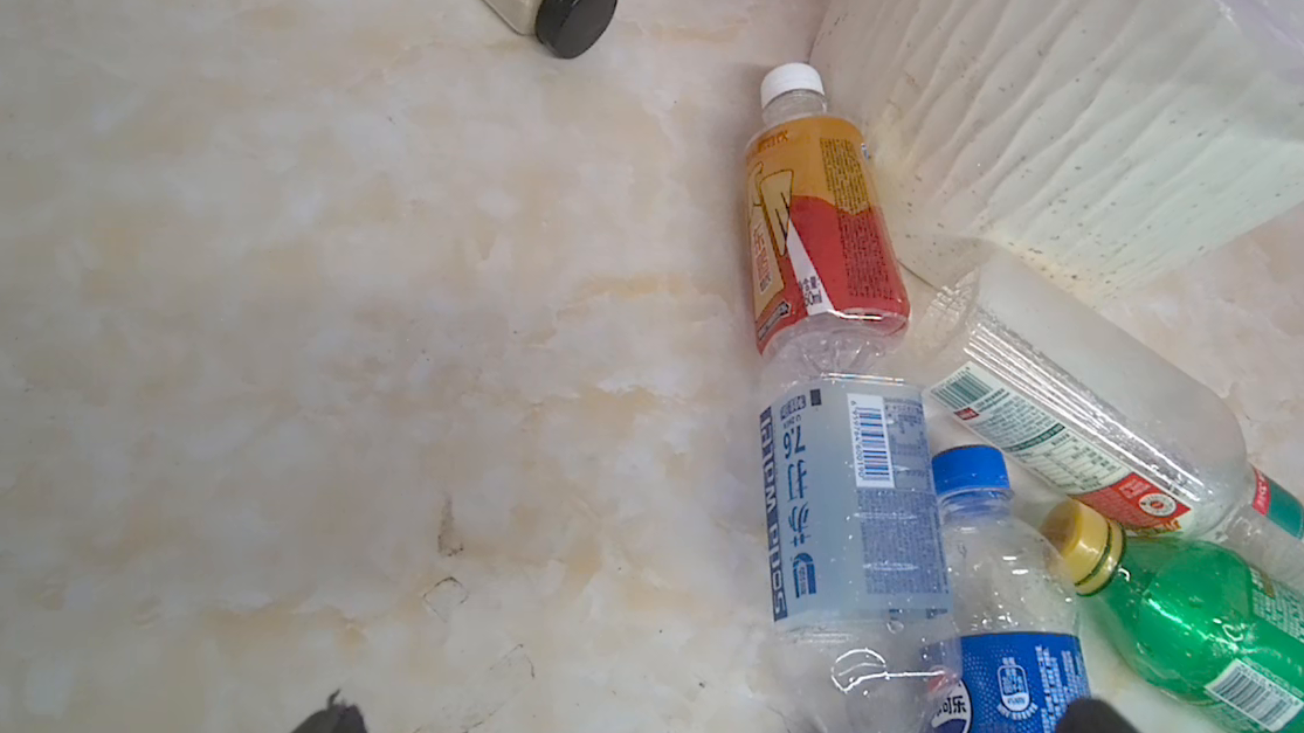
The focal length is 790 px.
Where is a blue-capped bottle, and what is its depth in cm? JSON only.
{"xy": [1007, 698], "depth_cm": 26.0}
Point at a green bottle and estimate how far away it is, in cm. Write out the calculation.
Position in the image: (1218, 635)
Opposite edges: (1205, 709), (1282, 586)
Size in the image = sqrt((1282 - 1205)**2 + (709 - 586)**2) = 145 px
Real size ~ 5.2 cm
Depth = focal length * real size / size in the image = 790 * 5.2 / 145 = 28.3 cm
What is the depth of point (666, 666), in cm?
28.5
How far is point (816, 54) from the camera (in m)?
0.409
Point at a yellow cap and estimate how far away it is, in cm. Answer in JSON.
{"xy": [1084, 537], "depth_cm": 30.3}
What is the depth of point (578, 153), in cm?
36.4
